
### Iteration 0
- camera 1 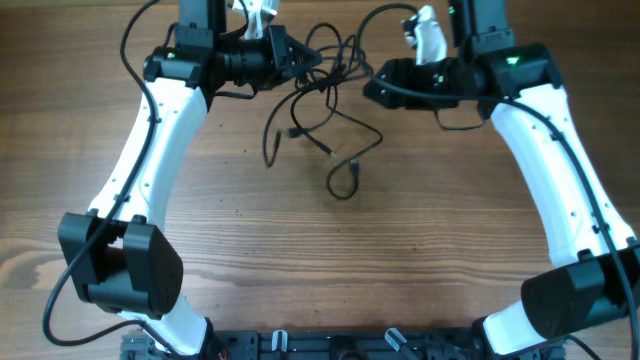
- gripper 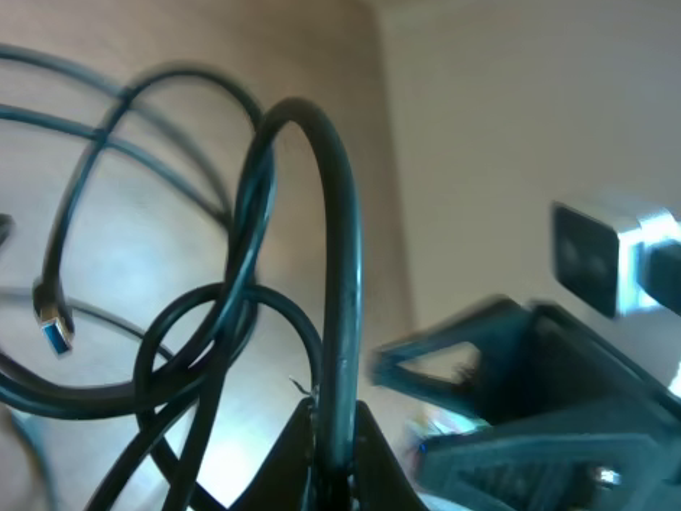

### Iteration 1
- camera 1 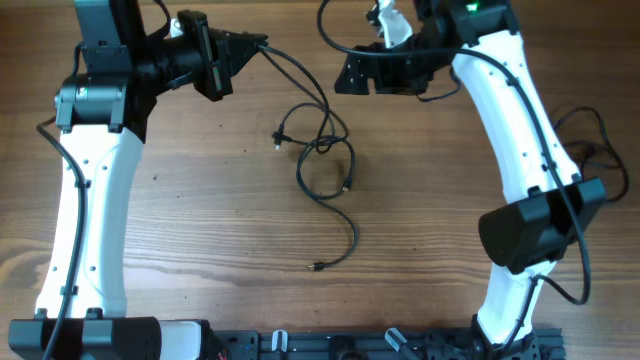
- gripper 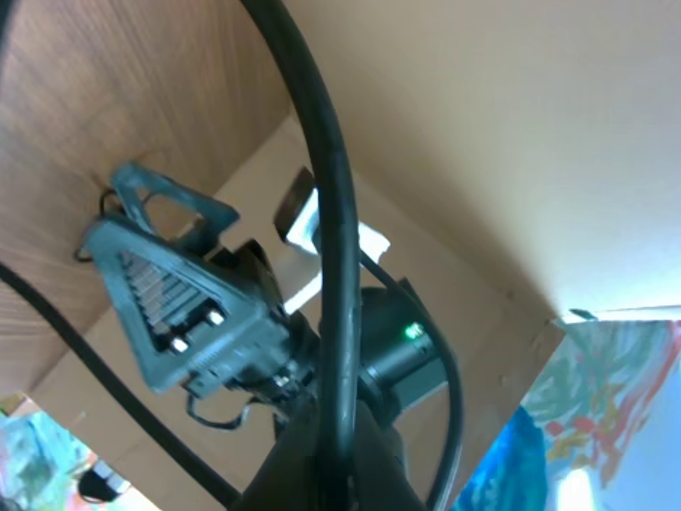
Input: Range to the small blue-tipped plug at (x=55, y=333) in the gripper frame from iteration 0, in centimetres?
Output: 30.9 cm
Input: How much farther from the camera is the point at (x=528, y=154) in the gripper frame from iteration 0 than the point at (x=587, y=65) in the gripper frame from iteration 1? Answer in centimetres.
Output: 37.0 cm
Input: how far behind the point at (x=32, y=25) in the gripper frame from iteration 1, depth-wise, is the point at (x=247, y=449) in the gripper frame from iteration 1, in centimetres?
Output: 51.2 cm
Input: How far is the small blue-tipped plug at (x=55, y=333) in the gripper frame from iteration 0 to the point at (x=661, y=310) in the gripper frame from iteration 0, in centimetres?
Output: 33.9 cm
